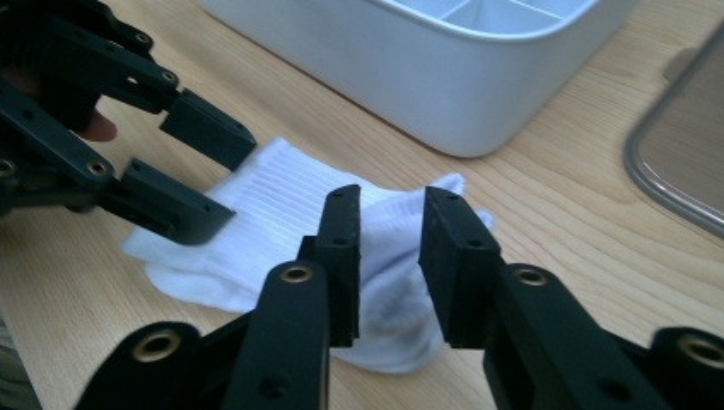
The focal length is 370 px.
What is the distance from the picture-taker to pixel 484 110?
0.588ft

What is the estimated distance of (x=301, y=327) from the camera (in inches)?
2.24

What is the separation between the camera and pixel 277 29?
0.246 metres

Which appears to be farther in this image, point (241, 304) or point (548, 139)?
point (548, 139)

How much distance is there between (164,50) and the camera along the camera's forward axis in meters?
0.287

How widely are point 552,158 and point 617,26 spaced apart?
0.128m

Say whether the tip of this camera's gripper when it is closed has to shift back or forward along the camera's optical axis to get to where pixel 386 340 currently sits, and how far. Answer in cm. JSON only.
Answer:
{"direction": "forward", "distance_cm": 3.0}

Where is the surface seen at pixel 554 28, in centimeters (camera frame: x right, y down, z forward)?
(7.7, -7.0, 14.7)

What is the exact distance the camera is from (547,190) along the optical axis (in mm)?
202

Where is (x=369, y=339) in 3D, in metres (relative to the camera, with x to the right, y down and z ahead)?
(0.003, 0.052, 0.144)

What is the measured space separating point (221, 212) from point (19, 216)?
0.138 meters

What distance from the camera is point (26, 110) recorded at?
4.64 inches

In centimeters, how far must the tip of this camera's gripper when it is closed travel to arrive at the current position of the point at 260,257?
8.7

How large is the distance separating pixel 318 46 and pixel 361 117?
0.050m

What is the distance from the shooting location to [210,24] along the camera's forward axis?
304 mm

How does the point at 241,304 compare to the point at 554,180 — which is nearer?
the point at 241,304

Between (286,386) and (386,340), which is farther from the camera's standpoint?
(386,340)

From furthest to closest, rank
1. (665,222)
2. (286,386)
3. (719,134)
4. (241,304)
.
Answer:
(719,134), (665,222), (241,304), (286,386)

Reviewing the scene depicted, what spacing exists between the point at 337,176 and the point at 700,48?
27.6 cm

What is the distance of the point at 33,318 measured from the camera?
0.565 ft

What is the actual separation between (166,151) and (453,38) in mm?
179

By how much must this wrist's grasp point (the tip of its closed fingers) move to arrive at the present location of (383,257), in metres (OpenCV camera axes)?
(0.001, 0.016, 0.046)

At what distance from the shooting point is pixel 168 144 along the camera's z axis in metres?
0.231

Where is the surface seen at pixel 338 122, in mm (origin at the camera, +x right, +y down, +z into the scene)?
(-14, -53, 237)

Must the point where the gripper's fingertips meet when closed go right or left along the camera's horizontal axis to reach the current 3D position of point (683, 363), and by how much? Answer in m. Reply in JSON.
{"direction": "right", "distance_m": 0.038}

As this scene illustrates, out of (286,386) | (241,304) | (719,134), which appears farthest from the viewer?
(719,134)

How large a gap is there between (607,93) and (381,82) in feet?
0.505
